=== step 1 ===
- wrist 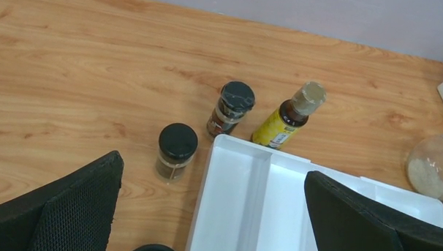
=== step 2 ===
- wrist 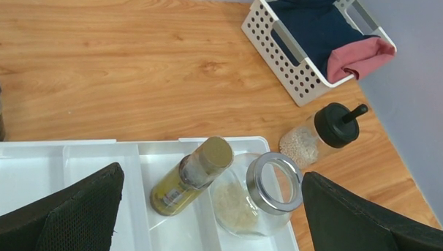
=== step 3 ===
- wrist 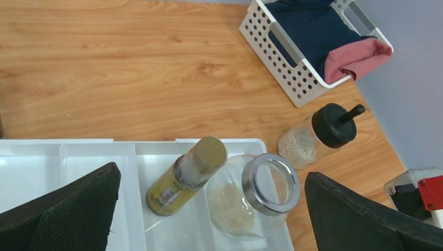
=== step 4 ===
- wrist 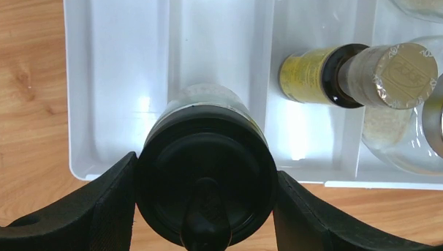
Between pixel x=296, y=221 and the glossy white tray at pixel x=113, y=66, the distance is 227 millimetres.
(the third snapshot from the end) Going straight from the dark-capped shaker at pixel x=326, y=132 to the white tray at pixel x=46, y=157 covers 351 millimetres.
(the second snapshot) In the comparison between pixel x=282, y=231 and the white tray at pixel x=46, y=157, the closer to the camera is the white tray at pixel x=46, y=157.
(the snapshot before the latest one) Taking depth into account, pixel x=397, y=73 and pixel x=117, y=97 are 600 millimetres apart.
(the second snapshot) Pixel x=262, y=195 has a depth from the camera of 327 millimetres.
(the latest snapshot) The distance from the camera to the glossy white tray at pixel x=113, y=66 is 276 millimetres.
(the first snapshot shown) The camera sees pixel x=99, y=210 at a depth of 120 millimetres.
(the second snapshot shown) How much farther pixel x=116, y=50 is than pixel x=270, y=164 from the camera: 111 millimetres.
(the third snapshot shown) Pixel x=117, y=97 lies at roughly 434 millimetres from the camera.
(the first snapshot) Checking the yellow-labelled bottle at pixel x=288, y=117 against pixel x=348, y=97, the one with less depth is the yellow-labelled bottle at pixel x=288, y=117.
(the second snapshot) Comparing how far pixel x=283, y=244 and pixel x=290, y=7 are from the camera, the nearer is pixel x=283, y=244.
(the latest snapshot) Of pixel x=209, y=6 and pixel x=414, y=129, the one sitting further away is pixel x=209, y=6.
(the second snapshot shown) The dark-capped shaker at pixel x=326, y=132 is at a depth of 432 millimetres.
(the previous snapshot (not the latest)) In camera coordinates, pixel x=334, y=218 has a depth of 114 millimetres.
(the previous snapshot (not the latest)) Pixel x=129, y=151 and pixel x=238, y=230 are 167 millimetres apart.
